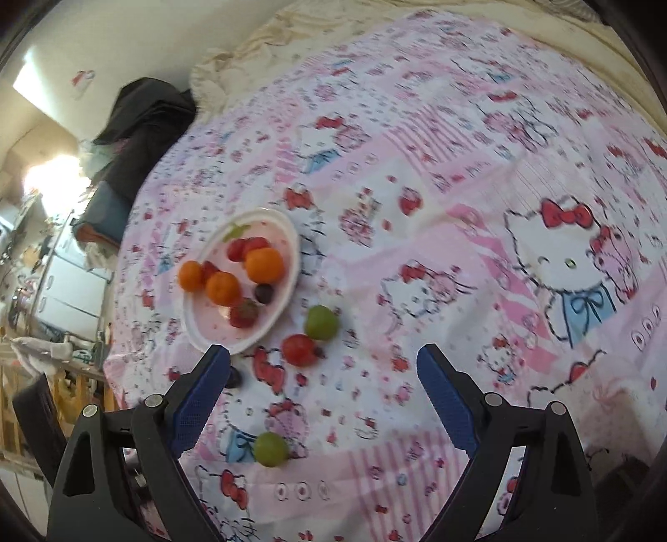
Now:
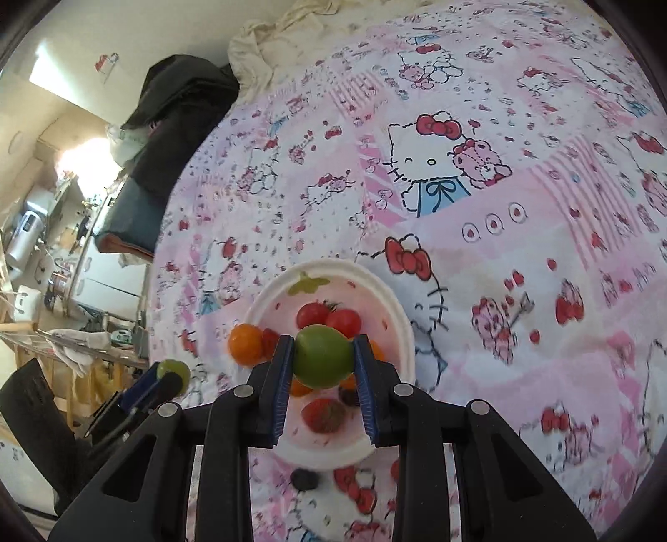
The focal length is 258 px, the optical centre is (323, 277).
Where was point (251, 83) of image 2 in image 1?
[207, 107]
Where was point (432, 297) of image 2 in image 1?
[313, 217]
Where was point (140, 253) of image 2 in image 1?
[108, 243]
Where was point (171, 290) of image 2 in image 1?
[135, 266]
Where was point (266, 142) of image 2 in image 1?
[215, 151]
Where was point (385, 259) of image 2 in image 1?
[285, 203]
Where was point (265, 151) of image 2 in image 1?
[214, 157]
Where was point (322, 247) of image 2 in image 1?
[248, 207]
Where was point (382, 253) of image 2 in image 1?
[283, 200]
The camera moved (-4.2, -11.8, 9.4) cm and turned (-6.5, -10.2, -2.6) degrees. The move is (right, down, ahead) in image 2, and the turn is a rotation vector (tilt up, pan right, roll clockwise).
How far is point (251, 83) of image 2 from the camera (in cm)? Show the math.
Same point in image 1: (207, 107)
Lens distortion: too large to triangulate
Estimated depth ≈ 76.5 cm
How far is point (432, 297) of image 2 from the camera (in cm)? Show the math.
Same point in image 1: (313, 217)
Lens distortion: too large to triangulate
Estimated depth ≈ 19.1 cm
